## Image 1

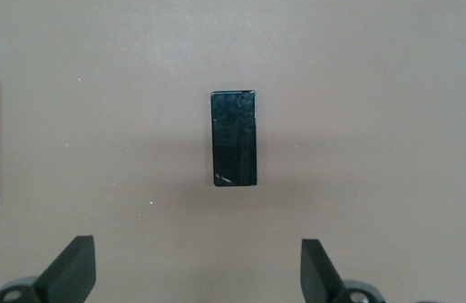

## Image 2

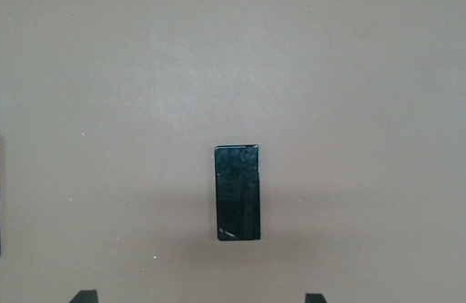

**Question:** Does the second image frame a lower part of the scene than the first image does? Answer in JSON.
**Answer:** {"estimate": "no"}

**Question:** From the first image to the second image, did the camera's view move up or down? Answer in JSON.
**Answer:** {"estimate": "up"}

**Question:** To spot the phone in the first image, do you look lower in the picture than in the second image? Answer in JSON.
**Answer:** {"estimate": "no"}

